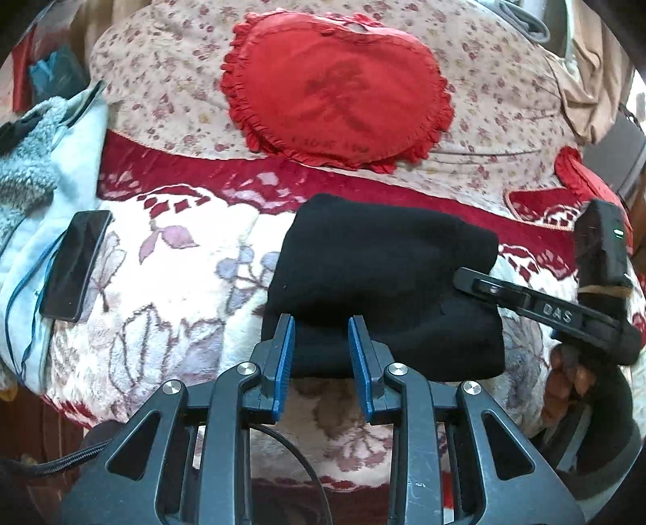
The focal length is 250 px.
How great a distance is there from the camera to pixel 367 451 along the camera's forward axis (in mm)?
167

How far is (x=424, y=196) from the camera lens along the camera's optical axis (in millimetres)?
360

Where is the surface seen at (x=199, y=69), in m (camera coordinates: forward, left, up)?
(0.367, 0.261, 0.424)

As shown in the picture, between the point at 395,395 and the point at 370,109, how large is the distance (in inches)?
16.27

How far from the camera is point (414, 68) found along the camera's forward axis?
0.304 meters

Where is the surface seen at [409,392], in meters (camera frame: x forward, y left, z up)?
(0.066, -0.028, -0.040)

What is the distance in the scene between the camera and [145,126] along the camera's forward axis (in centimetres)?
37.5

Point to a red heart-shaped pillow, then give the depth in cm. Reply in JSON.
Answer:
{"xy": [334, 96], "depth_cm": 33.3}

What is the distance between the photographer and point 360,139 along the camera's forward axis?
1.271 ft

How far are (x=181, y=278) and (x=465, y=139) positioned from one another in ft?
2.019

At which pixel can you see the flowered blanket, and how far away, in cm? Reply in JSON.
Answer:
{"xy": [169, 282], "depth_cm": 20.7}

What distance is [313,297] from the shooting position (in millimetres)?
159

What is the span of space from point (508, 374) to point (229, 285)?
1.012 ft

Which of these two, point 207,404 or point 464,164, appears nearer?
point 207,404

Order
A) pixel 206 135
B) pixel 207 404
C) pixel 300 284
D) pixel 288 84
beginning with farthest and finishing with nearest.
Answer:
1. pixel 206 135
2. pixel 288 84
3. pixel 300 284
4. pixel 207 404

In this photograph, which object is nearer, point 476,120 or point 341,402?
point 341,402

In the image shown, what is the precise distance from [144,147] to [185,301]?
34.0 centimetres

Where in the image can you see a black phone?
(74, 265)

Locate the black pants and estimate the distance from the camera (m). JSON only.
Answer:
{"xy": [384, 278], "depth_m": 0.163}

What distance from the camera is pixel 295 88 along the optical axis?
1.062ft

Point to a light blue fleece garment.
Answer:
(38, 213)

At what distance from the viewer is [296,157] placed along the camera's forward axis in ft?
1.378
